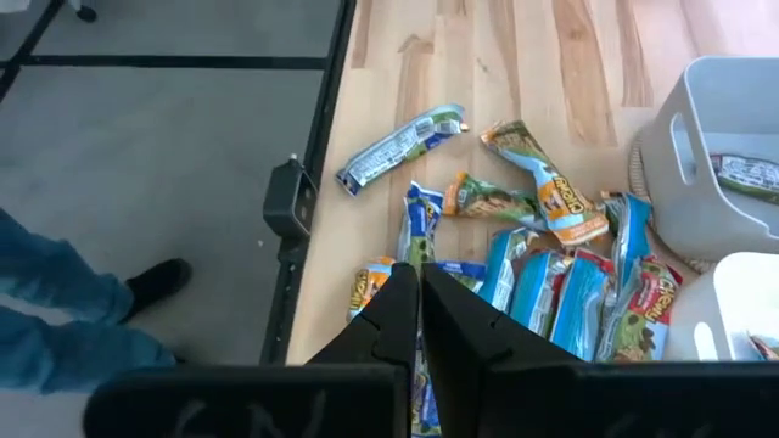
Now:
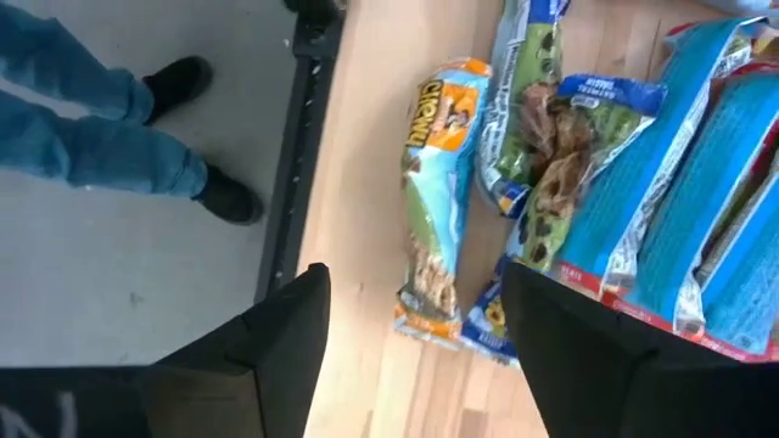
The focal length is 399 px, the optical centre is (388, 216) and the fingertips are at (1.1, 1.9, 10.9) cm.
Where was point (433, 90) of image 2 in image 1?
[363, 276]
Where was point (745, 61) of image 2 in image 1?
[524, 249]
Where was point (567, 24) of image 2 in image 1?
[438, 234]
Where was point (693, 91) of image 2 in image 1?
[498, 266]
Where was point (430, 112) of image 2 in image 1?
[361, 288]
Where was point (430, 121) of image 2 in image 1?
[362, 293]
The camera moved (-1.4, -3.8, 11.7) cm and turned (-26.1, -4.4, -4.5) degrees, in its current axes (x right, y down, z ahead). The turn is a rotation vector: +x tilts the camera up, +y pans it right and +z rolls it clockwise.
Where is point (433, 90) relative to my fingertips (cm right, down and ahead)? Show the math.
In image 1: (363, 276)
Lens distortion: small
Corrected for the turn = (363, 276) rotated by (26.1, 4.4, 4.5) degrees = (396, 89)
Disparity in x = 396 − 433 = -37 px
Pixels from centre = 396 − 388 = 8 px
Depth = (focal length × move right − pixels from centre × move ahead) / disparity = (399 × (-1.4) − 8 × 11.7) / (-37) = (-558.6 − 93.6) / (-37) = -652.2 / (-37) = 17.6 cm
Right of the camera = (x − centre x) × depth / focal length = (433 − 388) × 17.6 / 399 = 2.0 cm
Down from the camera = (y − centre y) × depth / focal length = (90 − 216) × 17.6 / 399 = -5.6 cm
Offset = (right, down, depth) − fingertips = (2.0, -5.6, 17.6) − (1.1, 1.9, 10.9) = (0.9, -7.5, 6.7) cm
Is that point where the fingertips would close? no
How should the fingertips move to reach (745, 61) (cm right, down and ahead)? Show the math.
In image 1: (524, 249)
Lens distortion: small
Corrected for the turn = (524, 249) rotated by (26.1, 4.4, 4.5) degrees = (574, 72)
Disparity in x = 574 − 745 = -171 px
Pixels from centre = 574 − 388 = 186 px
Depth = (focal length × move right − pixels from centre × move ahead) / disparity = (399 × (-1.4) − 186 × 11.7) / (-171) = (-558.6 − 2176.2) / (-171) = -2734.8 / (-171) = 16.0 cm
Right of the camera ≈ 14.5 cm
Down from the camera ≈ -6.3 cm
Offset = (right, down, depth) − fingertips = (14.5, -6.3, 16.0) − (1.1, 1.9, 10.9) = (13.4, -8.2, 5.1) cm
Is that point where the fingertips would close? no
